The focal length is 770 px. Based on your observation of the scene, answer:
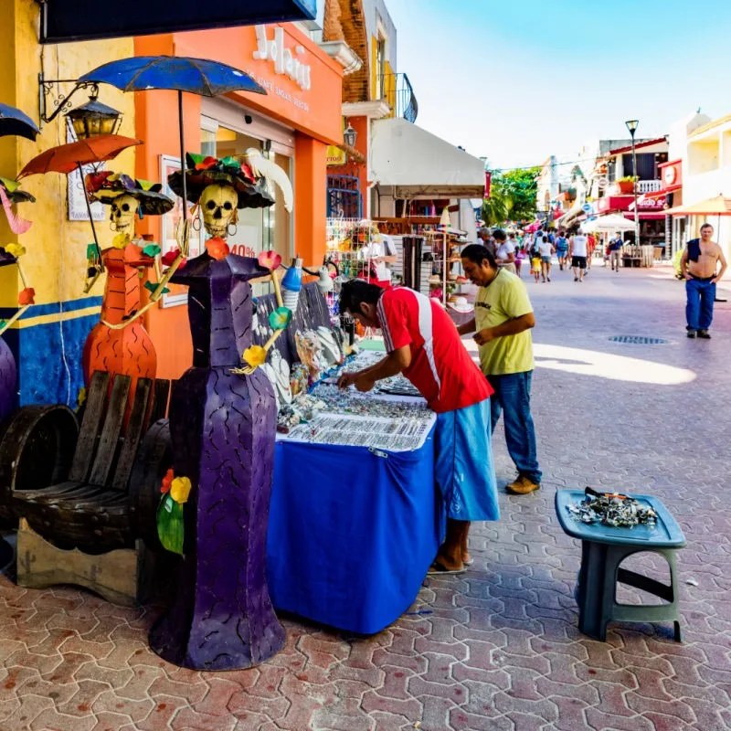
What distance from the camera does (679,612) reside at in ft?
12.3

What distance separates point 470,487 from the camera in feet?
13.8

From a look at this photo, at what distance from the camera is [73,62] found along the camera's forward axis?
17.9 ft

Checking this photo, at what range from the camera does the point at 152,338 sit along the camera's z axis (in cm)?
642

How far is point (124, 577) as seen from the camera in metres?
3.92

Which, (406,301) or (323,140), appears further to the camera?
(323,140)

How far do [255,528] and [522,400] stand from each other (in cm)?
279

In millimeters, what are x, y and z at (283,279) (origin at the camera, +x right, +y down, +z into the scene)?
(-492, -519, 4629)

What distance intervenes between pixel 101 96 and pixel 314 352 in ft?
8.41

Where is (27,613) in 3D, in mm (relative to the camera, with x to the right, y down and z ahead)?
(-1679, 1234, 3828)

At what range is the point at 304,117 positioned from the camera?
9773mm

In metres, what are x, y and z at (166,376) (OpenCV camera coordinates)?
(-1.75, 0.09, 6.78)

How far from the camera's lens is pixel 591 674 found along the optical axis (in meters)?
3.40

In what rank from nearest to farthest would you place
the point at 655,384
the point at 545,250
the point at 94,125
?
the point at 94,125
the point at 655,384
the point at 545,250

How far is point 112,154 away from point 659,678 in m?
4.21

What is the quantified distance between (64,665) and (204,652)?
0.61m

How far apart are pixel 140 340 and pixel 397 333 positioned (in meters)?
1.84

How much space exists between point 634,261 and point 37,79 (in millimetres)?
39543

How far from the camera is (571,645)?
3.65 metres

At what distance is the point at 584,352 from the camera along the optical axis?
12.7 meters

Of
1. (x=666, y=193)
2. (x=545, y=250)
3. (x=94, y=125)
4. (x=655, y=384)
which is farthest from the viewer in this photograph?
(x=666, y=193)

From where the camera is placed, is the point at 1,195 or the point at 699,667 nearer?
the point at 699,667

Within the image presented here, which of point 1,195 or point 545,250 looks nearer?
point 1,195
